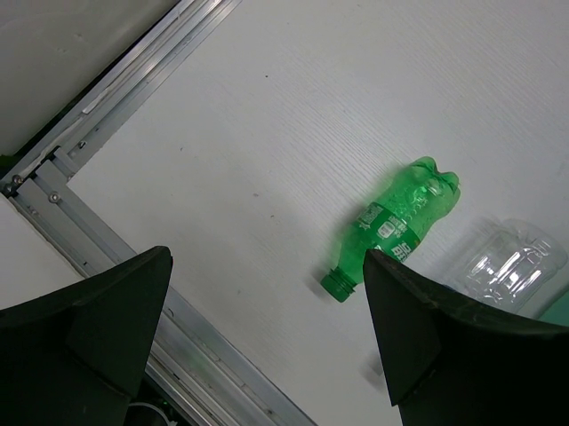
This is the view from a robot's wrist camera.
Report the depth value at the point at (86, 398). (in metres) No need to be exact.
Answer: 0.09 metres.
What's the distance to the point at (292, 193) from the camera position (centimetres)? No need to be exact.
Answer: 37 centimetres.
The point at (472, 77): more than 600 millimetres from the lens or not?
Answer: No.
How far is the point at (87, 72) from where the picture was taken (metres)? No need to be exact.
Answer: 0.39 metres.
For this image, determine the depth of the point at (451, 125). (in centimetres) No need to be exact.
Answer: 37 centimetres.
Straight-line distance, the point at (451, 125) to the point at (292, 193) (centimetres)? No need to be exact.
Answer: 18 centimetres.
